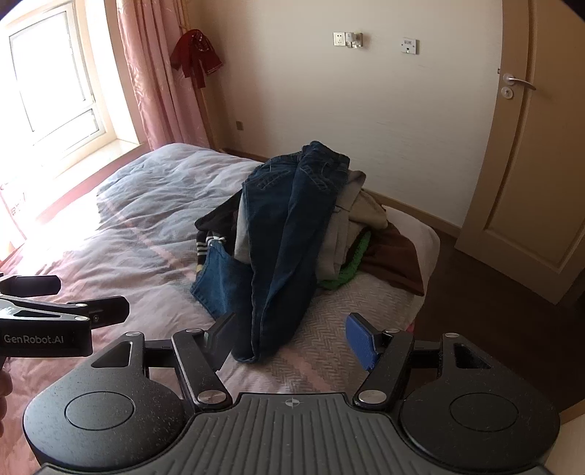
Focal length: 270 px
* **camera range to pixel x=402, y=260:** 0.576 meters
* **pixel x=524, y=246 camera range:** 1.045 meters
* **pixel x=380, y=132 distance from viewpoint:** 1.347 meters
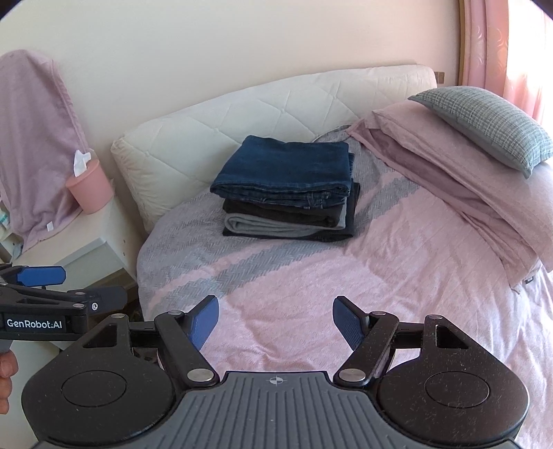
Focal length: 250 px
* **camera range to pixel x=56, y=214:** 0.628 meters
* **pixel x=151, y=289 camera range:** 0.549 meters
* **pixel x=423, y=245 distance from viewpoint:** 0.501 meters
